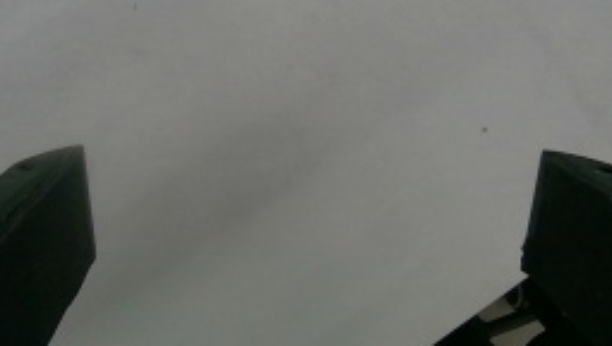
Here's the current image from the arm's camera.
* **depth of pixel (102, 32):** 6 in
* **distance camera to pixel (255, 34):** 7 in
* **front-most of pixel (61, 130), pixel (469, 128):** pixel (61, 130)
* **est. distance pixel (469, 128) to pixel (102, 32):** 5 in
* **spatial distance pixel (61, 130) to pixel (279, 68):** 3 in
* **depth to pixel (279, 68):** 7 in
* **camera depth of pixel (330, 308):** 7 in
